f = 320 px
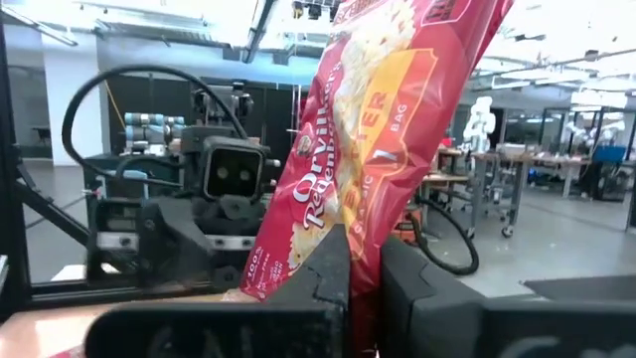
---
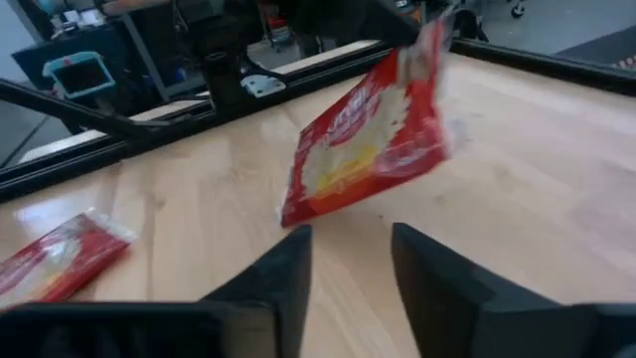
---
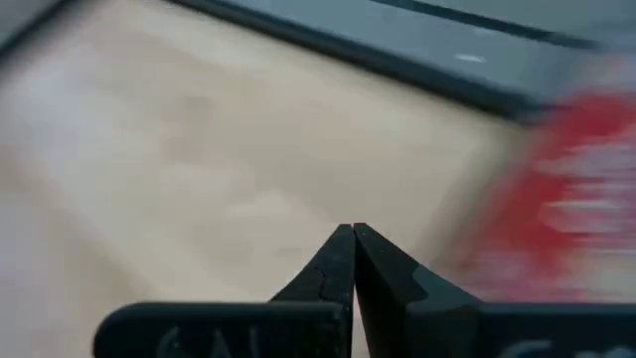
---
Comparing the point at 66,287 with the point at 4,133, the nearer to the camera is the point at 66,287.
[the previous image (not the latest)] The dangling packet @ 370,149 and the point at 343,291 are 10 cm apart.
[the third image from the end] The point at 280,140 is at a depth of 455 cm.
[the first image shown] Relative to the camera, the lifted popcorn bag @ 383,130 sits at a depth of 9 cm.
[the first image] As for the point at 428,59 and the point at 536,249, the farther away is the point at 536,249.
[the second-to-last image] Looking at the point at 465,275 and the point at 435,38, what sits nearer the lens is the point at 465,275.
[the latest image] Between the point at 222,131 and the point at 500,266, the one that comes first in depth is the point at 500,266.
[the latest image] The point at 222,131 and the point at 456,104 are 24 cm apart.
